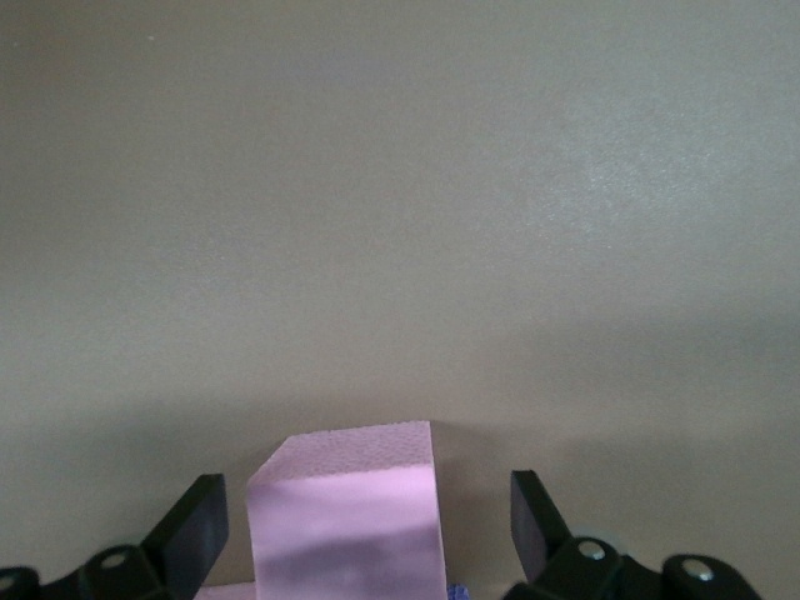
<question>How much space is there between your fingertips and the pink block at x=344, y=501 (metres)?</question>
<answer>Roughly 0.019 metres.</answer>
